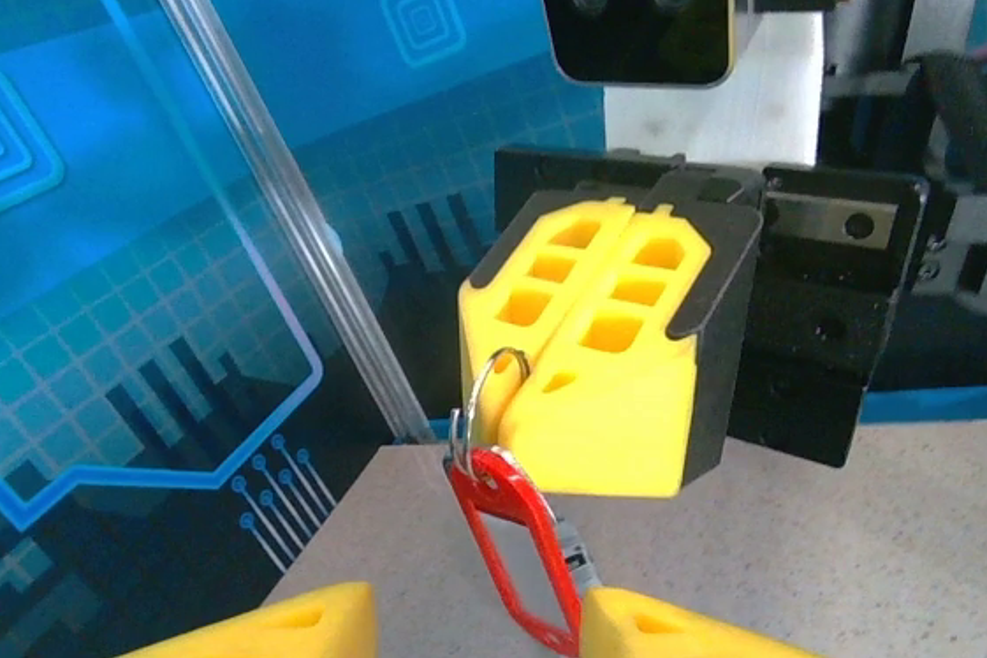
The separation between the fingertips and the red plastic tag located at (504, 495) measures 27 mm.
